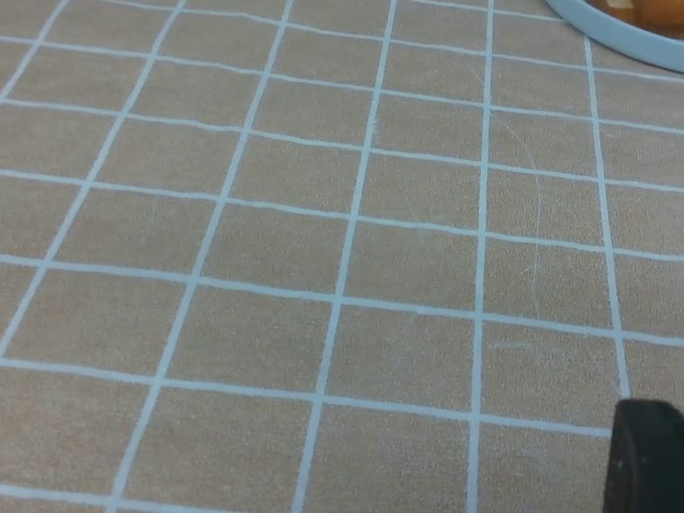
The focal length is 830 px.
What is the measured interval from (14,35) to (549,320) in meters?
0.25

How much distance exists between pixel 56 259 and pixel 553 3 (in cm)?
26.2

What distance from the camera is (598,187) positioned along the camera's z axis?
32.2 centimetres

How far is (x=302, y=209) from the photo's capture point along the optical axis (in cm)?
30.4

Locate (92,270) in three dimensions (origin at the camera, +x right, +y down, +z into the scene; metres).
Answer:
(-0.080, 0.005, 0.279)

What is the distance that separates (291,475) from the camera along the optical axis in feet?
0.76

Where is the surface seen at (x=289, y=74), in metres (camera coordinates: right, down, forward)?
(-0.022, -0.078, 0.359)

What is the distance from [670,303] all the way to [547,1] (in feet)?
0.63

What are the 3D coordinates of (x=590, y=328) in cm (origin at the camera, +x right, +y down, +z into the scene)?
(8.3, 2.4, 27.2)

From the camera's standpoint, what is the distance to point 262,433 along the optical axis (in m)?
0.24

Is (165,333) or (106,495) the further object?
(165,333)

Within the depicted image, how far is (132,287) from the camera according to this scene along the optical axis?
27.5 centimetres

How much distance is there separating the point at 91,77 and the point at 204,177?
7.6cm

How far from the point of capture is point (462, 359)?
262mm

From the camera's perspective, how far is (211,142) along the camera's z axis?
12.84 inches

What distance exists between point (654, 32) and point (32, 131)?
0.920ft

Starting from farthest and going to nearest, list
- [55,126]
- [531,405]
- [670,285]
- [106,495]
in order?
[55,126] > [670,285] > [531,405] > [106,495]

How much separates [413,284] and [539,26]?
184 millimetres

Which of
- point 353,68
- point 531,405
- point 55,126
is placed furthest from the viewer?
point 353,68

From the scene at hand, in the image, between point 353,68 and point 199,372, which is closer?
point 199,372

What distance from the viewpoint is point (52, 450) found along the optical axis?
0.771 feet

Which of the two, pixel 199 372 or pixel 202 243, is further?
pixel 202 243

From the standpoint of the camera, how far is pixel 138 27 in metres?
0.38
